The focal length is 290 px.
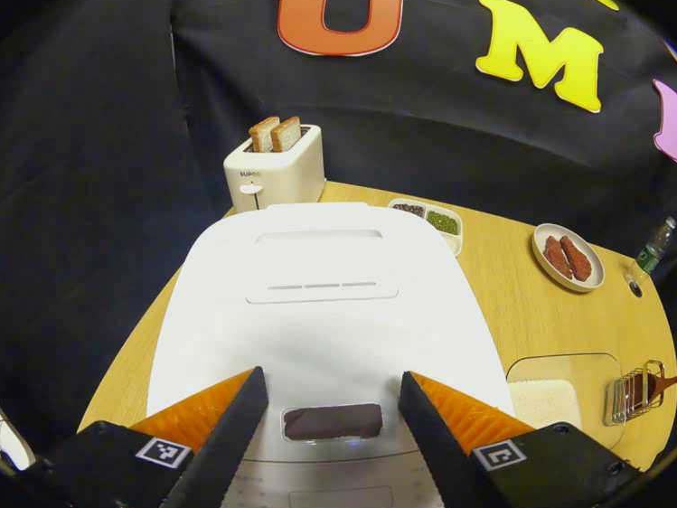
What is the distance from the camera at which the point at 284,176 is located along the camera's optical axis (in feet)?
1.258

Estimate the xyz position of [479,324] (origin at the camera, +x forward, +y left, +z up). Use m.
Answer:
(0.176, -0.097, -0.054)

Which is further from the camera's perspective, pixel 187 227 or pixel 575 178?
pixel 187 227

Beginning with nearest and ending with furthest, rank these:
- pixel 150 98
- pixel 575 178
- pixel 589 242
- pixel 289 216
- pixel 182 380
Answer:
pixel 182 380, pixel 289 216, pixel 150 98, pixel 575 178, pixel 589 242

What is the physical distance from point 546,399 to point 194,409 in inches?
15.55

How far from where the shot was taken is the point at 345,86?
516 millimetres

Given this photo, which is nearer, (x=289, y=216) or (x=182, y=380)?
(x=182, y=380)

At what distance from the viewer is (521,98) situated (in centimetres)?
44.5

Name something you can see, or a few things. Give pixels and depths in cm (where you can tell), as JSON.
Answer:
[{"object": "toaster", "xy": [273, 173], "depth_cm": 37.6}, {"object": "chopstick holder", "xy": [634, 390]}, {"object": "dark button", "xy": [333, 421]}, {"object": "white rice cooker", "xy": [323, 315], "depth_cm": 18.6}]

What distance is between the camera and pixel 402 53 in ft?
1.460

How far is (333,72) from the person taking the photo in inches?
19.65

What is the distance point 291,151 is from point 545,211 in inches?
26.04

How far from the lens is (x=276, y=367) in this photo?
15.8 cm

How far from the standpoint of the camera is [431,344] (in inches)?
6.60

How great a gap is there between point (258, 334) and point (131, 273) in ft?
2.274

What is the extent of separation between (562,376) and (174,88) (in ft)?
3.265

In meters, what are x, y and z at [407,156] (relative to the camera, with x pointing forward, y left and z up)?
(0.604, -0.153, 0.250)

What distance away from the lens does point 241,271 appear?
0.213 m
